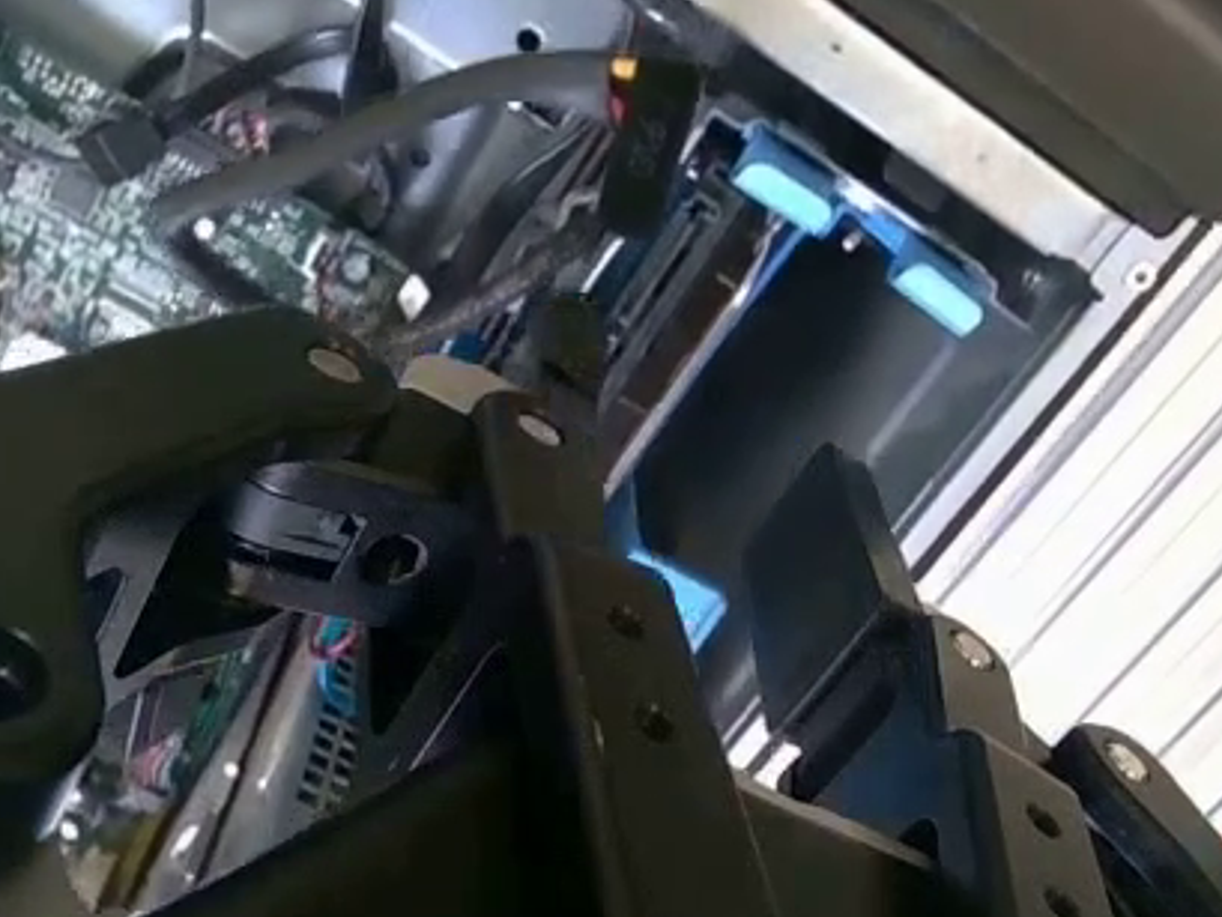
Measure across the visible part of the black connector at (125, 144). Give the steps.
Actual size ≈ 1.9 cm
Edge pixels: (87, 164), (159, 128)
Size in the image = sqrt((159 - 87)^2 + (164 - 128)^2) = 80 px
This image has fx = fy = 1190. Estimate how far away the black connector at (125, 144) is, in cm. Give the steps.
Distance = focal length * actual size / size in the image = 1190 * 1.9 / 80 = 28.3 cm
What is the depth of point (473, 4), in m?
0.228
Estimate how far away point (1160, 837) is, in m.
0.106
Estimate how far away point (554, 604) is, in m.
0.087
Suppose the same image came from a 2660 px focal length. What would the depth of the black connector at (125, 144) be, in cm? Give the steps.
Distance = focal length * actual size / size in the image = 2660 * 1.9 / 80 = 63.2 cm
